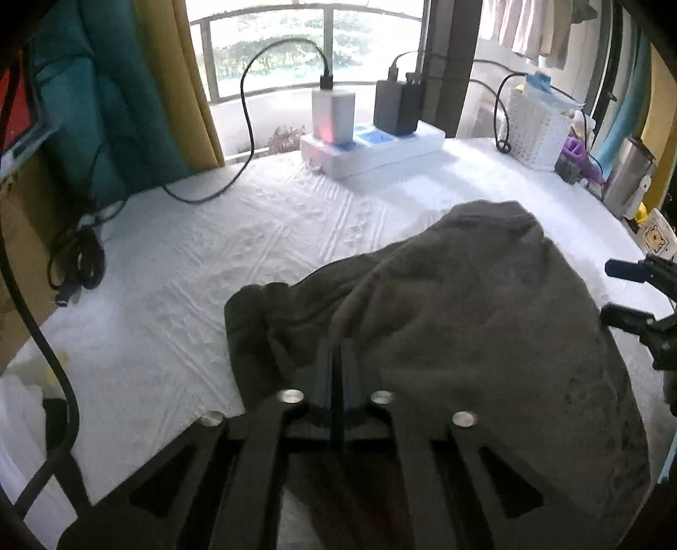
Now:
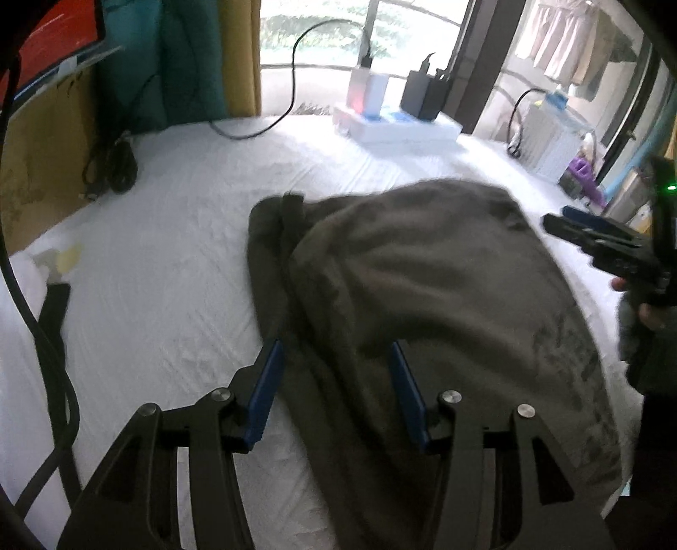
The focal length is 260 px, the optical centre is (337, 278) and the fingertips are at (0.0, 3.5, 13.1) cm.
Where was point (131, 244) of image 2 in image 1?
[112, 354]
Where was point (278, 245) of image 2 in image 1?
[268, 349]
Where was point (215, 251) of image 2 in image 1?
[194, 358]
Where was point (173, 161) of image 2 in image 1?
[136, 245]
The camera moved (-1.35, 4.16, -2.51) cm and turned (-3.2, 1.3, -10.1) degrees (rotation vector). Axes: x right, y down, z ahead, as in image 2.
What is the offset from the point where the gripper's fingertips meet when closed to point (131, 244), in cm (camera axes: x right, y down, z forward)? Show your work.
In image 1: (112, 354)
Lens distortion: too large to triangulate
Estimated depth ≈ 14.4 cm
Right of the camera ≈ -14.9 cm
Down from the camera ≈ -2.4 cm
Offset = (right, down, depth) − fingertips = (-14.9, -2.4, 14.4) − (0.0, 3.5, 13.1) = (-14.9, -5.9, 1.3) cm
Between the fingers? no
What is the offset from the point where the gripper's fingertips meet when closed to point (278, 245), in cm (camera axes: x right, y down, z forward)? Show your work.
In image 1: (268, 349)
Lens distortion: small
With the camera's turn undone = (268, 349) rotated by (3.2, -1.3, 10.1) degrees = (252, 321)
Shift in y = 321 − 245 = 76 px
Pixels from centre = 321 − 278 = 43 px
Depth = (focal length × move down − pixels from centre × move ahead) ÷ shift = (260 × 4.16 − 43 × (-2.51)) ÷ 76 = (1081.6 − (-107.93)) ÷ 76 = 1189.53 ÷ 76 = 15.7 cm
Right of the camera = (x − centre x) × depth ÷ focal length = (278 − 337) × 15.7 ÷ 260 = -3.6 cm
Down from the camera = (y − centre y) × depth ÷ focal length = (245 − 278) × 15.7 ÷ 260 = -2.0 cm
Offset = (right, down, depth) − fingertips = (-3.6, -2.0, 15.7) − (0.0, 3.5, 13.1) = (-3.6, -5.5, 2.6) cm
Between the fingers? no
